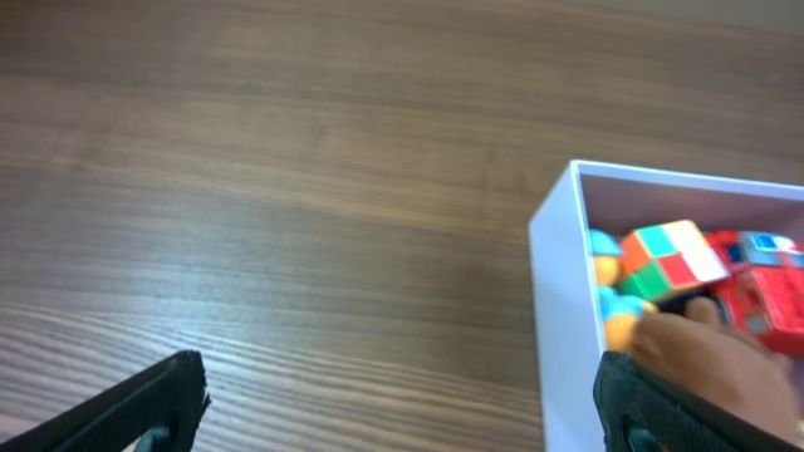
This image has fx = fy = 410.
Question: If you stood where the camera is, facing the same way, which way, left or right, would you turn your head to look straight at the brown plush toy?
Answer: right

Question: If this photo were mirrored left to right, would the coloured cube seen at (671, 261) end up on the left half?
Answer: yes

